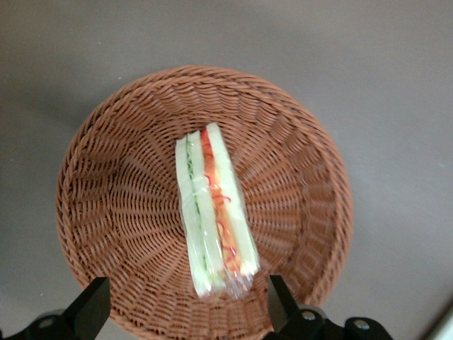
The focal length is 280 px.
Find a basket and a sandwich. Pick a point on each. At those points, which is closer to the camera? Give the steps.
Basket: pixel (120, 191), depth ≈ 30.6 cm
Sandwich: pixel (213, 212), depth ≈ 21.5 cm
Depths: 21.5 < 30.6
Answer: sandwich
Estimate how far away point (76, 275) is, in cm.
28.4
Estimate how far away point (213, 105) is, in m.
0.28
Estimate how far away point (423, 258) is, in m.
0.32
